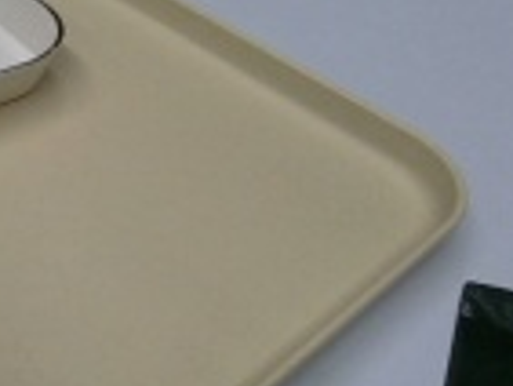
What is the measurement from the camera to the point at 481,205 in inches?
11.97

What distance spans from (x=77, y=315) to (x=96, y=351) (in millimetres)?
14

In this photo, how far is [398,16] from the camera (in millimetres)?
397

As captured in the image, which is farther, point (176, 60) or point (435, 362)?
point (176, 60)

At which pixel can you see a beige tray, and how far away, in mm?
[89,296], 225 mm

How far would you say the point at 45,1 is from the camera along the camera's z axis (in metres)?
0.341

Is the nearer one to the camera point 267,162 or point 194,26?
point 267,162

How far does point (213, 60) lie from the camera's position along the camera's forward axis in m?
0.329

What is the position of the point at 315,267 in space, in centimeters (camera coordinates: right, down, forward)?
(1.7, 2.3, 25.5)

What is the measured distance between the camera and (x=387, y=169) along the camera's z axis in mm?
298

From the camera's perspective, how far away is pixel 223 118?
0.303 meters

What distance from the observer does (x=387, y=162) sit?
0.300m

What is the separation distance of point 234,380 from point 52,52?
0.145m

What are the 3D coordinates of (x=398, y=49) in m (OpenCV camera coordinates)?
(0.058, -0.062, 0.375)

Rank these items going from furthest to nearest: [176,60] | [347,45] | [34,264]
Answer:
[347,45]
[176,60]
[34,264]

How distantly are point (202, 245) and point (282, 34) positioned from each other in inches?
5.74

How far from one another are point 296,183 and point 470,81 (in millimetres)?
118

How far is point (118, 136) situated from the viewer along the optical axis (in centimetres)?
28.3
